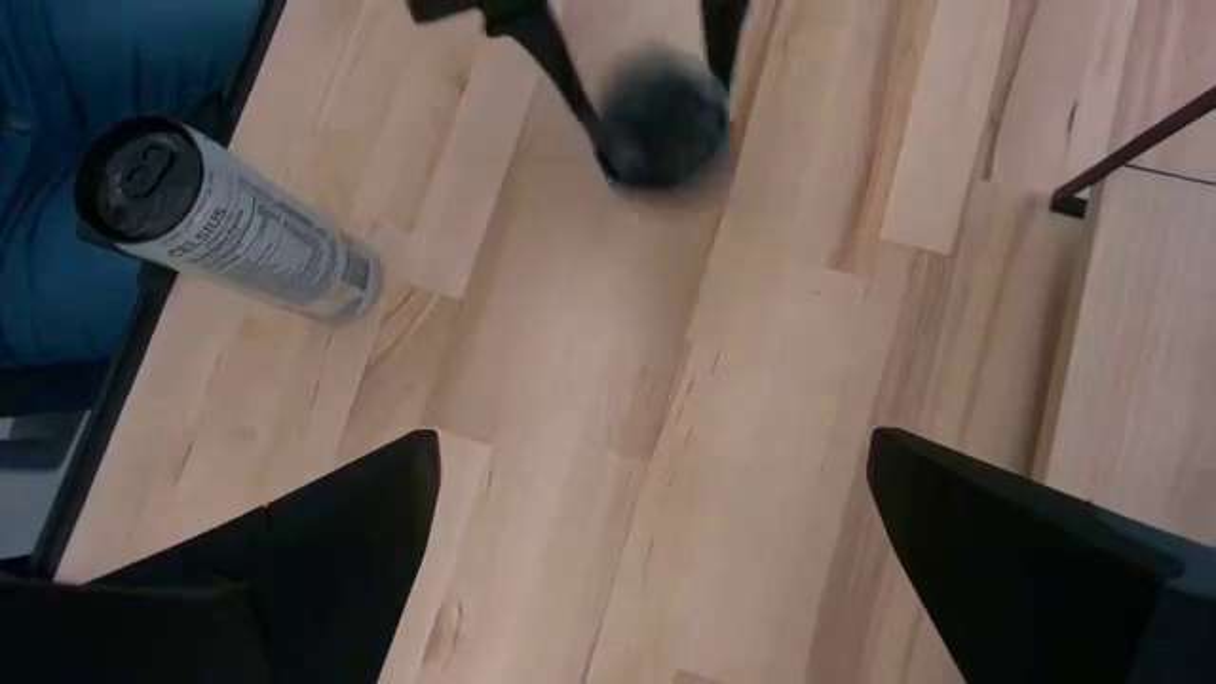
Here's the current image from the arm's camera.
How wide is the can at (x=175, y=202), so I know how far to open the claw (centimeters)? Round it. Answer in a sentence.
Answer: The can at (x=175, y=202) is roughly 5 centimetres across.
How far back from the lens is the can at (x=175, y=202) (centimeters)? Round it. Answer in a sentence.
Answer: From the lens, the can at (x=175, y=202) is about 24 centimetres away.
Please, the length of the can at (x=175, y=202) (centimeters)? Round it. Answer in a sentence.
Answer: The true length of the can at (x=175, y=202), not its pixel size, is 15 centimetres.
